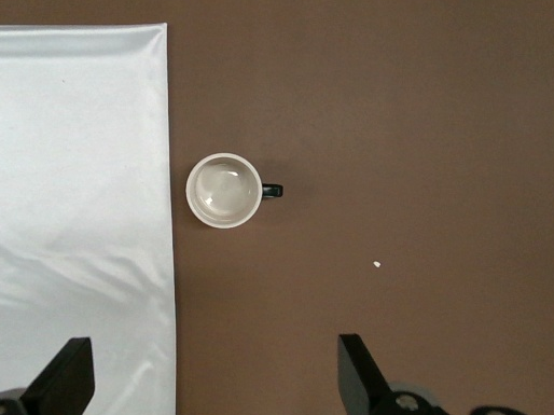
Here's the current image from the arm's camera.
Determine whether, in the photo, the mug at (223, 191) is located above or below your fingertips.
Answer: Above.
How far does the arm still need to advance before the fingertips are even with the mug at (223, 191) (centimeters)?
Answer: 43.9 cm.
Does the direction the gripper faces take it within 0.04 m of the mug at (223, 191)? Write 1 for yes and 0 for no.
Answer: 1
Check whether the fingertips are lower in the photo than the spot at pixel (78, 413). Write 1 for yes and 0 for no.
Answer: 0.
